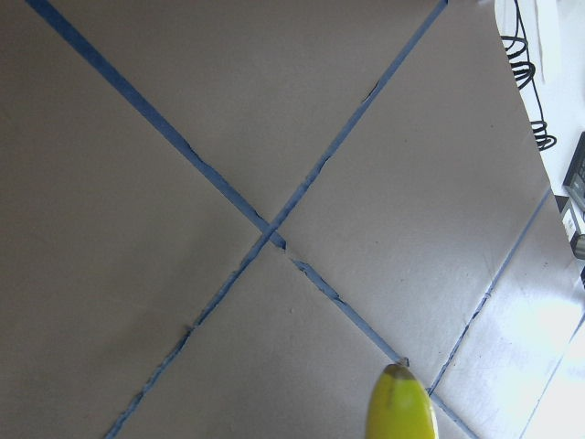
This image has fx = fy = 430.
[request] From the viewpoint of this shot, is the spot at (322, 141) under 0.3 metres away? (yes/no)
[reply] No.
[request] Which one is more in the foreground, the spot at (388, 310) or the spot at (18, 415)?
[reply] The spot at (18, 415).
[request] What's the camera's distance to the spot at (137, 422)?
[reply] 0.350 metres.
